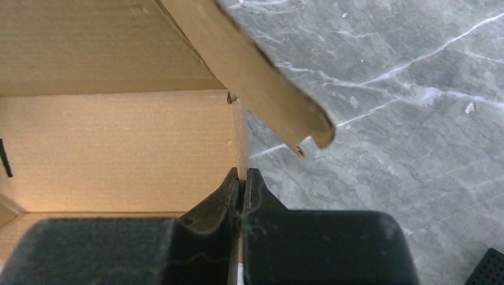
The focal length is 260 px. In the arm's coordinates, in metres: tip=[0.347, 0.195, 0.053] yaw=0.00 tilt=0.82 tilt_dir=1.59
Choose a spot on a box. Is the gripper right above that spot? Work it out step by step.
Box: at (134, 74)
Going straight down, the gripper lands at: (250, 163)
Error right in the image ~ -0.083 m
Error up in the image ~ 0.065 m
Image right, in the arm's axes = (cos(yaw), sin(yaw)) = (cos(0.00), sin(0.00)) = (1.000, 0.000)
Image up, in the arm's axes = (-sin(yaw), cos(yaw)) = (0.000, 1.000)
Move = error right * image right + error up * image up = -0.083 * (1.000, 0.000) + 0.065 * (0.000, 1.000) = (-0.083, 0.065) m
Target = tip + move = (0.347, 0.195) + (-0.083, 0.065) = (0.264, 0.260) m
Length of the move = sqrt((-0.083)**2 + 0.065**2) = 0.105 m
Lined up (within 0.02 m)? 0.105 >= 0.02, so no
